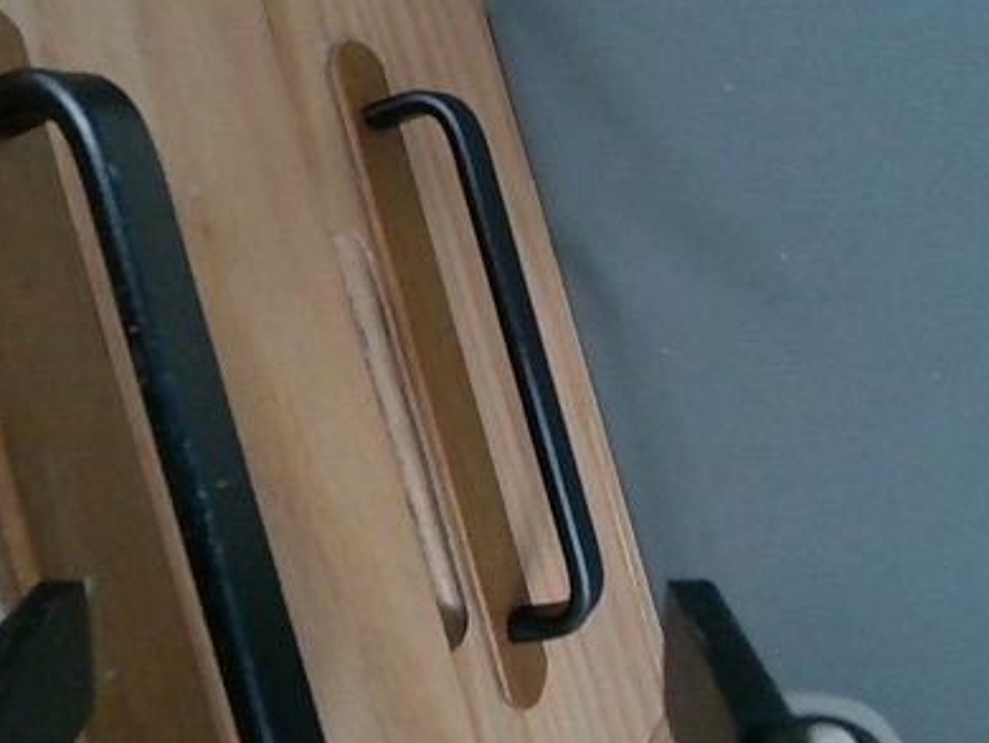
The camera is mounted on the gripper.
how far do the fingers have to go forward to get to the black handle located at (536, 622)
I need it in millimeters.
133 millimeters.
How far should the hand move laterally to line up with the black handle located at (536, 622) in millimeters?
Right by 42 millimeters.
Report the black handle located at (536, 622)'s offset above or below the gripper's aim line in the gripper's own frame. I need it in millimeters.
Down by 74 millimeters.
